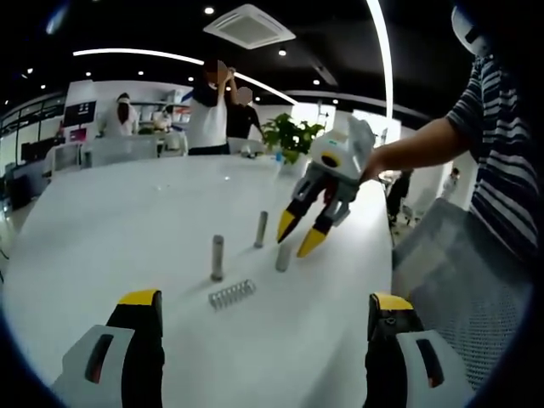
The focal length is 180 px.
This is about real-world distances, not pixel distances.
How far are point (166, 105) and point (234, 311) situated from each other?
5.27 m

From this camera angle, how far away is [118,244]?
205 millimetres

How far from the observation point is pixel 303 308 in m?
0.18

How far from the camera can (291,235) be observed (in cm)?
34.0

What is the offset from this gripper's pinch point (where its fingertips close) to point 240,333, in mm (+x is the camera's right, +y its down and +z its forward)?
(-30, 58, 25)

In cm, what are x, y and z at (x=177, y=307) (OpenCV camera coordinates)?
(-9.6, 10.0, 15.0)

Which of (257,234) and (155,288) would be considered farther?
(257,234)

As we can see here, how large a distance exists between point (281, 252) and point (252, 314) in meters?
0.10

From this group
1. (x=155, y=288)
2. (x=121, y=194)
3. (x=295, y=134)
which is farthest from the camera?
(x=295, y=134)

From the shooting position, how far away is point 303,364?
4.56 inches

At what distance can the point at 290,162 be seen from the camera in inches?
34.83

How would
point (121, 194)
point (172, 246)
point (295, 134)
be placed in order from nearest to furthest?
1. point (172, 246)
2. point (121, 194)
3. point (295, 134)

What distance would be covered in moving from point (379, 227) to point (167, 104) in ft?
17.56

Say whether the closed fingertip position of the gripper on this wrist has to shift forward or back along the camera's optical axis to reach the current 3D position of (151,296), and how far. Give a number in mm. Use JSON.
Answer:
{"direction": "back", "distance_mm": 36}

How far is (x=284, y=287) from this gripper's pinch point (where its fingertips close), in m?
0.10

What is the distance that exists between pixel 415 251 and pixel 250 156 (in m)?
1.26

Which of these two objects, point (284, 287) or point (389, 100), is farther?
point (389, 100)

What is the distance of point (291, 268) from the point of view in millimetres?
249

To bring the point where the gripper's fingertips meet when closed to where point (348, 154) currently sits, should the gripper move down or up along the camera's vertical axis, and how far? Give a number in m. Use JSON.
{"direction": "up", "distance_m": 0.124}

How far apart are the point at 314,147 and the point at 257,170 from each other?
2.354ft

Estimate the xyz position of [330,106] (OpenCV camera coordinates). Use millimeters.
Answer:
(1823, -3118, 4515)

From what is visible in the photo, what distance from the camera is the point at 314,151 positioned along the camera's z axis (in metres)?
0.22

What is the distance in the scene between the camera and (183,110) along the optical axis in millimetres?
3851

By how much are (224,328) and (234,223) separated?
0.722 feet

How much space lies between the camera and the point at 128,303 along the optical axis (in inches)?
2.54

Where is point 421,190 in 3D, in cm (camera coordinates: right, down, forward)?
(350.4, -46.3, 303.7)

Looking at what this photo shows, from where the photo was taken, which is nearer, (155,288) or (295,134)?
(155,288)
